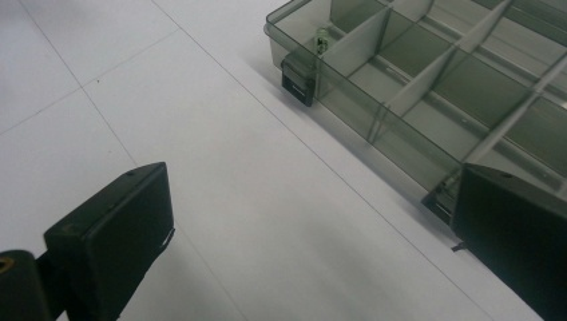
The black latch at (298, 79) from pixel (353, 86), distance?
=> Roughly 3.9 centimetres.
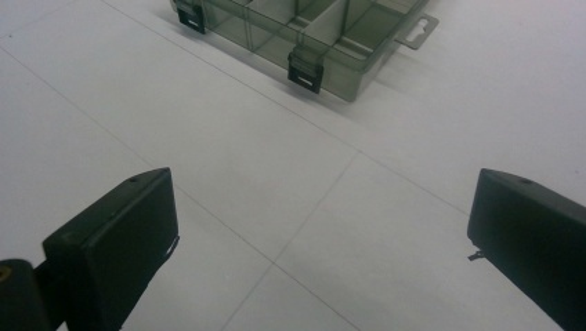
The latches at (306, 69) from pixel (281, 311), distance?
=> Roughly 15.3 centimetres.
